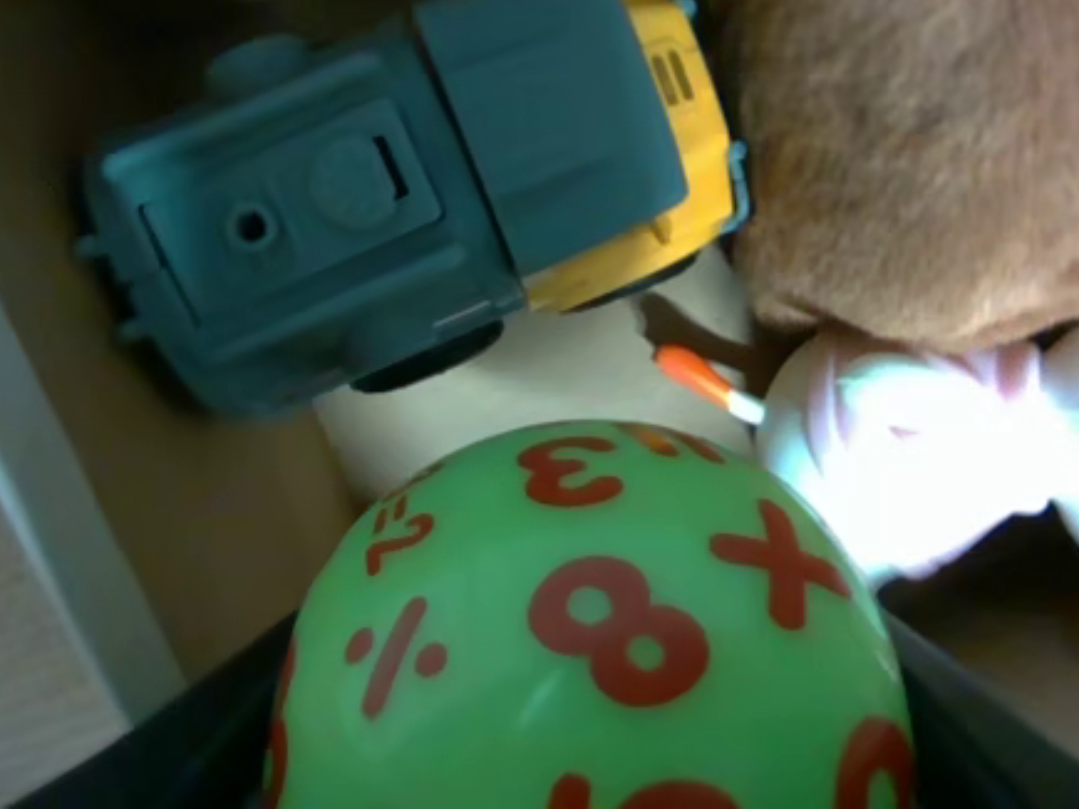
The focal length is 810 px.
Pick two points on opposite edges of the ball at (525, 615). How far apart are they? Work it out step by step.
True size ≈ 5.3 cm
Edge pixels: (298, 615), (879, 615)
Size in the image = 879 - 298 = 581 px
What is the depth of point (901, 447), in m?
0.137
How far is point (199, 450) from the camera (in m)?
0.120
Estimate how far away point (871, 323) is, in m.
0.133
